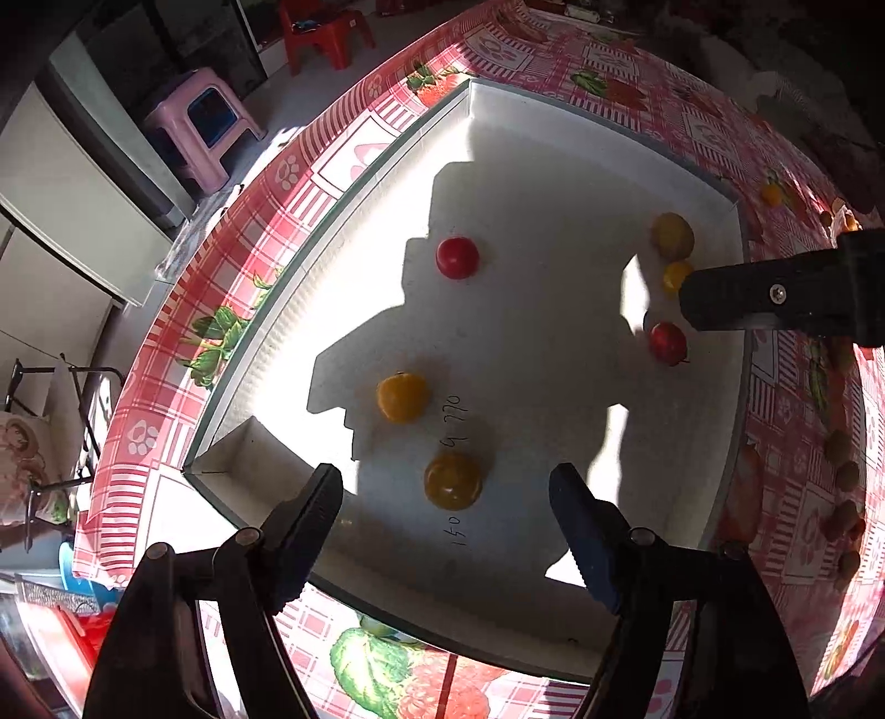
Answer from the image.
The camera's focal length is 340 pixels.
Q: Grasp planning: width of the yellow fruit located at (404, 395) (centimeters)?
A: 2.1 centimeters
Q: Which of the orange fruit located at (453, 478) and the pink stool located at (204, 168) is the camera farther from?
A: the pink stool
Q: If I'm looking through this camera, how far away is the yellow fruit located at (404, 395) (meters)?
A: 0.131 meters
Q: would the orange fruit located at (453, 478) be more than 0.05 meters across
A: no
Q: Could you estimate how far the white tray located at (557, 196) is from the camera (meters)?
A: 0.178 meters
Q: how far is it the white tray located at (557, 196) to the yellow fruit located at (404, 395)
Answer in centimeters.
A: 15.1 centimeters
